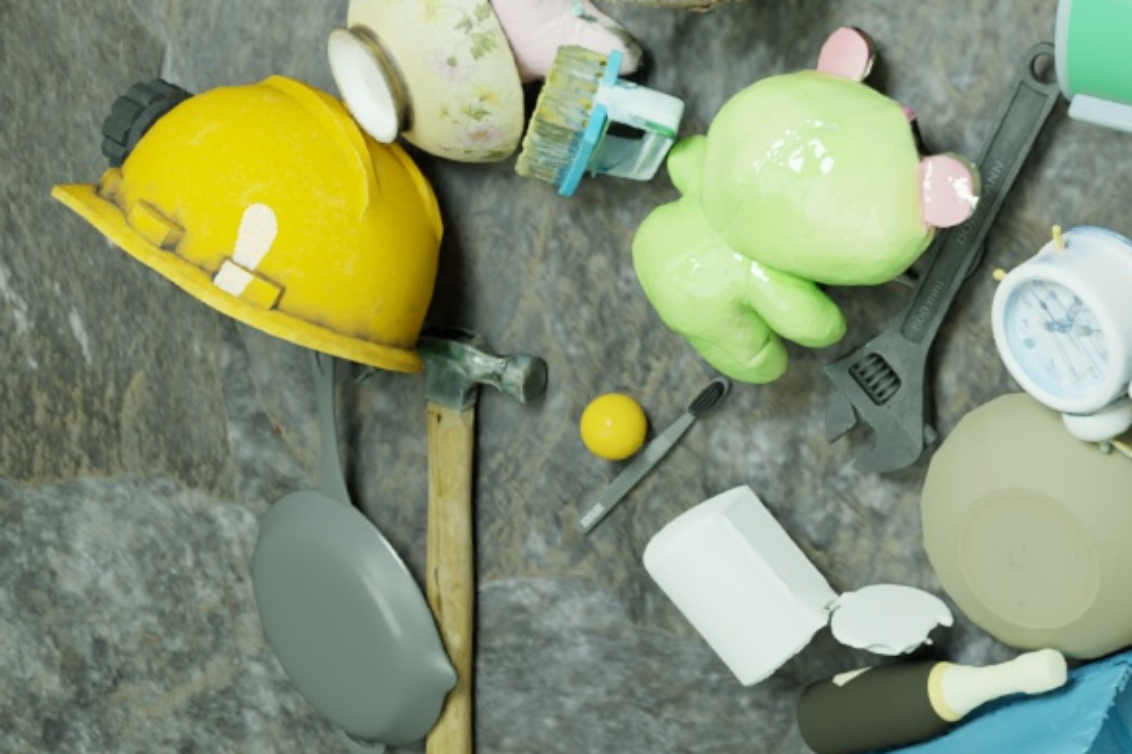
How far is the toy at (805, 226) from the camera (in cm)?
93.7
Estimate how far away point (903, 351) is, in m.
0.931
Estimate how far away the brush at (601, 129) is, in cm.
99.5
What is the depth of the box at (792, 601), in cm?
102.3
